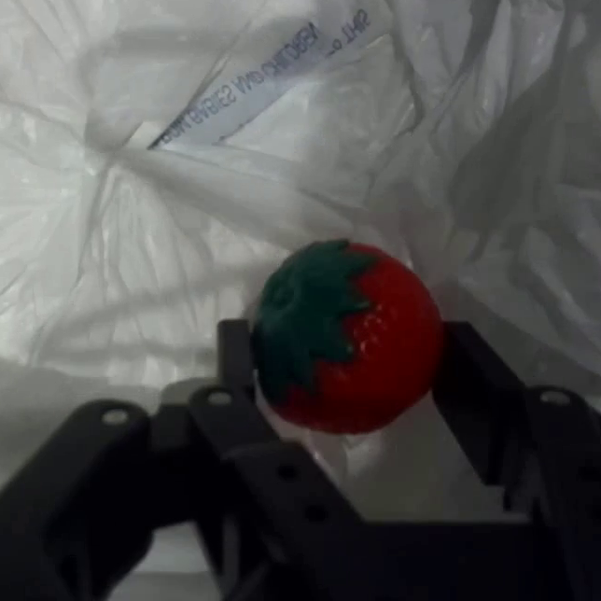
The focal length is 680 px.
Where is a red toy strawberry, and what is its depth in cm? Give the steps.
Pixel: (355, 348)
Edge pixels: (328, 432), (366, 244)
Size in pixels = sqrt((366 - 328)^2 + (432 - 244)^2) = 192 px
True size: about 4.4 cm
Distance = focal length * true size / size in pixels = 680 * 4.4 / 192 = 15.6 cm
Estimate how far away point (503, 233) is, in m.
0.155
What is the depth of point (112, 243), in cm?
20.4
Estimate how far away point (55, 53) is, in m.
0.193
